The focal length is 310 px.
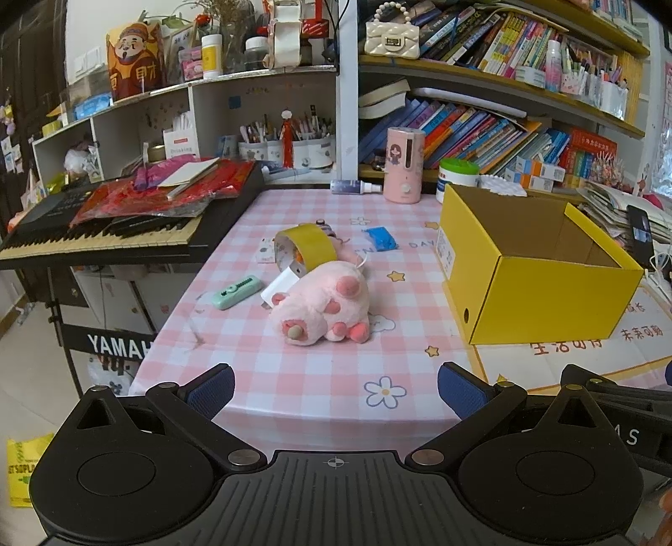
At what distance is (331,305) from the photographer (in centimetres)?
30.3

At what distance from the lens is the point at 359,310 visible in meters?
0.317

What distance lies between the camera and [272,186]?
781 millimetres

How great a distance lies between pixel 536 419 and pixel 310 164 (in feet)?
2.910

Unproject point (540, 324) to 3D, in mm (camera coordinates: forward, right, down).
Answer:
(305, 233, 40)

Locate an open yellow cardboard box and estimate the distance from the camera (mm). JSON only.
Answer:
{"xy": [538, 290], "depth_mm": 277}

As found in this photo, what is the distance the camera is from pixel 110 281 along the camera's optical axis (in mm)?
1004

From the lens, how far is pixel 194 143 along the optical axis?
731 millimetres

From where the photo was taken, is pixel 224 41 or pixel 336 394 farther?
pixel 224 41

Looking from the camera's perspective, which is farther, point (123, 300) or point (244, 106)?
point (123, 300)

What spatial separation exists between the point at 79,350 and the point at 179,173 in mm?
804

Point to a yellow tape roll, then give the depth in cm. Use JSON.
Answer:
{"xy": [309, 248], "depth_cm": 35.7}

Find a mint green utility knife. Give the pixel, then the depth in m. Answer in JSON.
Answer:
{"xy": [235, 292], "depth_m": 0.383}

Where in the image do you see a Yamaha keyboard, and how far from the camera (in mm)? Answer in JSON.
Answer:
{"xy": [105, 235], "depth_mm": 540}

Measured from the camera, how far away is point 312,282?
31.4 cm

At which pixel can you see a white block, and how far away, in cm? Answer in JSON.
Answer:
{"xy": [279, 288], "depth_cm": 34.6}

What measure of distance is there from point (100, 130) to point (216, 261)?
30.25 inches

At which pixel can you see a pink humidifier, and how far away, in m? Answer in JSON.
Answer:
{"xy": [405, 166], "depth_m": 0.606}

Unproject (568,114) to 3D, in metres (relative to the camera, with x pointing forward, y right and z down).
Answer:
(0.694, 0.757, -0.576)

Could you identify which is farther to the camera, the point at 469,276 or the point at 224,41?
the point at 224,41

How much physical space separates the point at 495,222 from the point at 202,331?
454 mm

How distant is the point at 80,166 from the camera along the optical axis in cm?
78.3

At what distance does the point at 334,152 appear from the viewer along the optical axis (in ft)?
2.792
